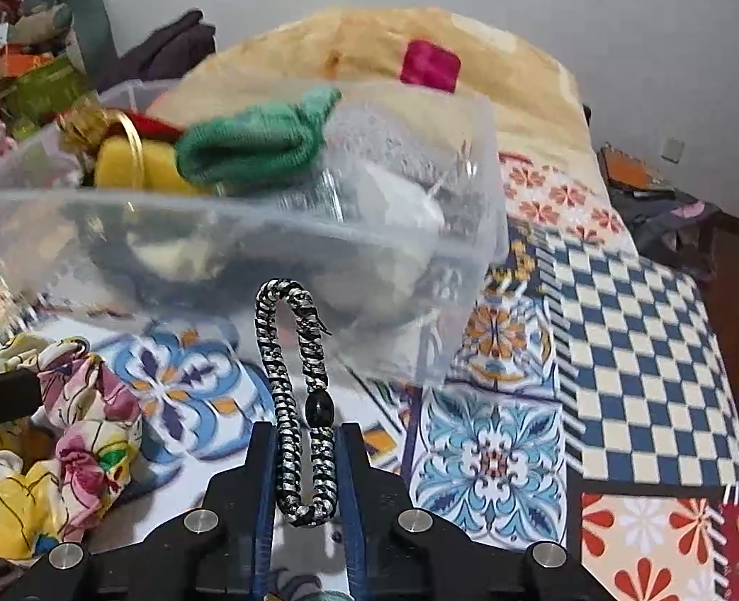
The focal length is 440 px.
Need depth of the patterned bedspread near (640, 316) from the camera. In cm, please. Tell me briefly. Measured from the camera, the patterned bedspread near (640, 316) is 22.3 cm away.
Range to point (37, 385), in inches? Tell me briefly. The z-distance from the camera to point (37, 385) is 4.8 in.
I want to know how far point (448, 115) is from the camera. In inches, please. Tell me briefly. Point (448, 115) has a depth from the camera of 20.8 in.
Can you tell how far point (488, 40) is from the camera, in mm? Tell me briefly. The range from the camera to point (488, 40) is 610 mm.
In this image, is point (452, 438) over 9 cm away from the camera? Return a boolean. True
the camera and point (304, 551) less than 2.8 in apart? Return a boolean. False
